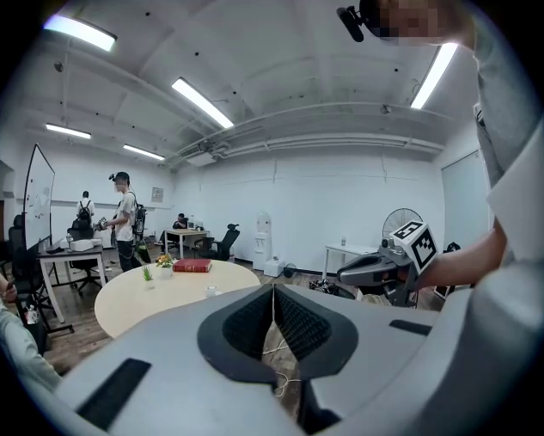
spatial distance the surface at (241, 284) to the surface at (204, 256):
1.85 metres
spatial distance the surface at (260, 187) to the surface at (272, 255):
1.71 metres
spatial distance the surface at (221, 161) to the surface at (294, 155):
2.29 metres
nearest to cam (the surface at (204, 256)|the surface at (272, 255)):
the surface at (204, 256)
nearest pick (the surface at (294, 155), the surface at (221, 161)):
the surface at (294, 155)
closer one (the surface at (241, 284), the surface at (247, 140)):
the surface at (241, 284)
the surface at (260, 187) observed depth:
3.19 metres
